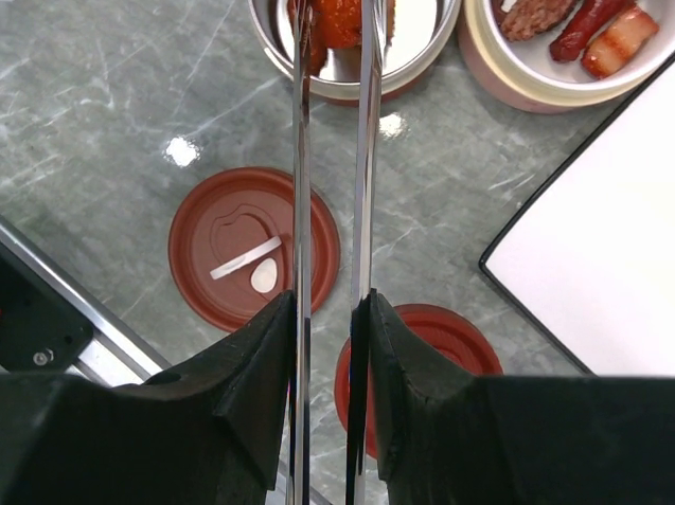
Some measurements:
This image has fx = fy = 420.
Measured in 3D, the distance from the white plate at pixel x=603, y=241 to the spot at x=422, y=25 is 7 inches.
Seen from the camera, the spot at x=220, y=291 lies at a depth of 11 inches.
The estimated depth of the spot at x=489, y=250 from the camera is 10 inches.
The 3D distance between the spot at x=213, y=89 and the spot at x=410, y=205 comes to 6 inches.
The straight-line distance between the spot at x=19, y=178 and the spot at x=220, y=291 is 7 inches.
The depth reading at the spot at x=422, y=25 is 10 inches.
